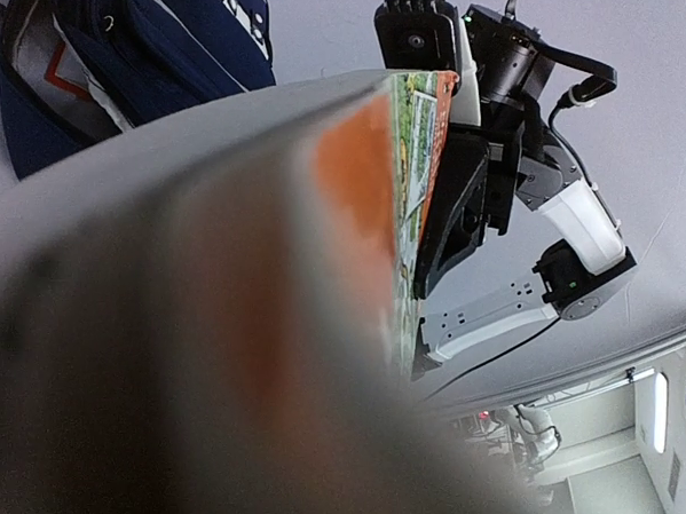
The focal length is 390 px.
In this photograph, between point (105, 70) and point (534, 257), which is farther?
point (534, 257)

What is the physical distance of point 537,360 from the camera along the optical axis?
2.440 ft

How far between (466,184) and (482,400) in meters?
0.755

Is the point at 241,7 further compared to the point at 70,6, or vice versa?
the point at 241,7

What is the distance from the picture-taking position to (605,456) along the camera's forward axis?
3.951 meters

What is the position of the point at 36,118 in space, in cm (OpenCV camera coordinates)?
(-20.2, -9.2, 19.0)

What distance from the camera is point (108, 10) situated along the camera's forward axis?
0.206 m

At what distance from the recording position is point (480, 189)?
0.667ft

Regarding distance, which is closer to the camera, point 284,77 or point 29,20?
point 29,20

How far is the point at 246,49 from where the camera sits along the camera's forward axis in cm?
36.2

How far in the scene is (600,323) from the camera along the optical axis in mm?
683

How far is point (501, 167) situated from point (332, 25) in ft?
2.042

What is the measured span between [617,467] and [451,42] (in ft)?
19.193

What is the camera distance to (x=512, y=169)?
21.4cm

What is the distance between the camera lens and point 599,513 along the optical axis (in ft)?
10.858

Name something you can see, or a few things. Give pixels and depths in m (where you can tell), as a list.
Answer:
- bag (142, 54): 0.221 m
- blurred book cover (360, 180)

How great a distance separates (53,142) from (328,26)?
2.071ft

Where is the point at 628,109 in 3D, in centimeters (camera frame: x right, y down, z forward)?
(53.0, -26.9, 55.3)
